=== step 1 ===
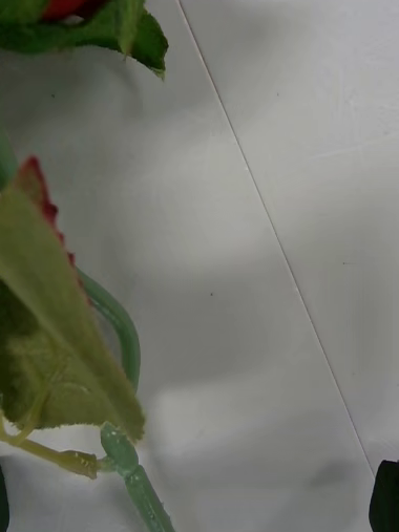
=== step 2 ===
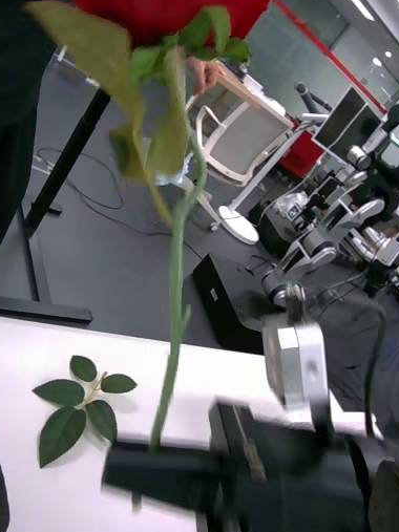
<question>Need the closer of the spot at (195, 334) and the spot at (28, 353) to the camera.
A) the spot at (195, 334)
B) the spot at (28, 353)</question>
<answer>B</answer>
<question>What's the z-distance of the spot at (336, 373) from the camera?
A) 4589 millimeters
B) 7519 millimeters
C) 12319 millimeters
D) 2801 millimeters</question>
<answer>D</answer>
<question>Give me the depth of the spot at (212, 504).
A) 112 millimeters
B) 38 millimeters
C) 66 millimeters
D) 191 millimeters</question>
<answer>D</answer>
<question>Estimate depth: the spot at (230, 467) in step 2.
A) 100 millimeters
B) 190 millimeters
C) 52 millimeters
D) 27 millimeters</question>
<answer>B</answer>
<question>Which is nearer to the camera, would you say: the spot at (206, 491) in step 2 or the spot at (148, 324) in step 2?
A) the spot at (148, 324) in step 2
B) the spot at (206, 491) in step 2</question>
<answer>B</answer>
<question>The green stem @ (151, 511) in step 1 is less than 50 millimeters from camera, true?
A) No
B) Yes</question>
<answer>A</answer>
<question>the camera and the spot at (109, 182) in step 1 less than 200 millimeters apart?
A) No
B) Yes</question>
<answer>B</answer>
